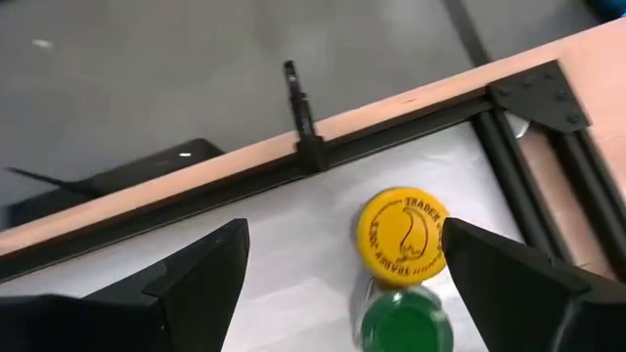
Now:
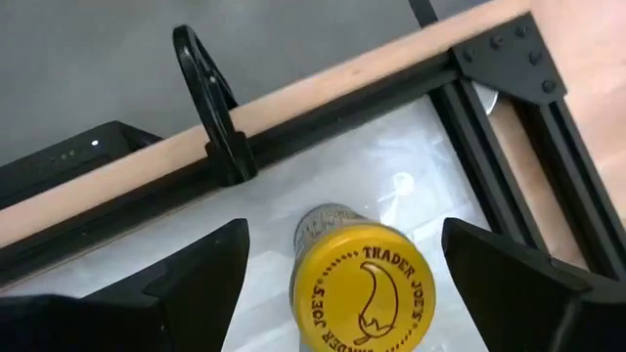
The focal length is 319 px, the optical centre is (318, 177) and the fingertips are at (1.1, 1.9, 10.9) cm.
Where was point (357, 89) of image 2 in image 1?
[409, 113]
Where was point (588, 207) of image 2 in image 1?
[613, 227]
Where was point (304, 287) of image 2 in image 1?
[365, 222]
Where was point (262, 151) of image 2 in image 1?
[333, 152]
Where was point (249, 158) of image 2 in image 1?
[325, 156]
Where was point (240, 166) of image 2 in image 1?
[318, 160]
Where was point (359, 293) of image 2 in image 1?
[401, 226]
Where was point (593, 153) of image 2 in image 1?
[618, 178]
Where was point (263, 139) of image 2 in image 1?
[334, 144]
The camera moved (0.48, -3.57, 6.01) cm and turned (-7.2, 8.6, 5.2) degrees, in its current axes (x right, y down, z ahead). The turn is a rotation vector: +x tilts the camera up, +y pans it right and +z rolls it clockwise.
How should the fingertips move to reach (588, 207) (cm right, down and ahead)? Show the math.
In image 1: (613, 227)
Lens distortion: small
Without the rotation = (613, 227) rotated by (7.2, -8.6, -5.2) degrees = (534, 162)
Shift in x = 534 - 588 = -54 px
Pixels from centre = 534 - 318 = 216 px
Depth = (focal length * move right - pixels from centre * move ahead) / shift = (319 * 0.48 - 216 * 6.01) / (-54) = (153.12 - 1298.16) / (-54) = -1145.04 / (-54) = 21.2 cm
Right of the camera: about 18.2 cm
Down from the camera: about 2.1 cm
Offset = (right, down, depth) - fingertips = (18.2, 2.1, 21.2) - (1.1, 1.9, 10.9) = (17.1, 0.2, 10.3) cm
Would the fingertips close on that exact spot? no
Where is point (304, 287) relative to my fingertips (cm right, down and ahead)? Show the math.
In image 1: (365, 222)
Lens distortion: small
Without the rotation = (365, 222) rotated by (7.2, -8.6, -5.2) degrees = (319, 179)
Shift in y = 179 - 287 = -108 px
Pixels from centre = 179 - 177 = 2 px
Depth = (focal length * move down - pixels from centre * move ahead) / shift = (319 * (-3.57) - 2 * 6.01) / (-108) = (-1138.83 - 12.02) / (-108) = -1150.85 / (-108) = 10.7 cm
Right of the camera = (x - centre x) * depth / focal length = (304 - 318) * 10.7 / 319 = -0.5 cm
Down from the camera = (y - centre y) * depth / focal length = (287 - 177) * 10.7 / 319 = 3.7 cm
Offset = (right, down, depth) - fingertips = (-0.5, 3.7, 10.7) - (1.1, 1.9, 10.9) = (-1.6, 1.8, -0.2) cm
Would the fingertips close on that exact spot? maybe
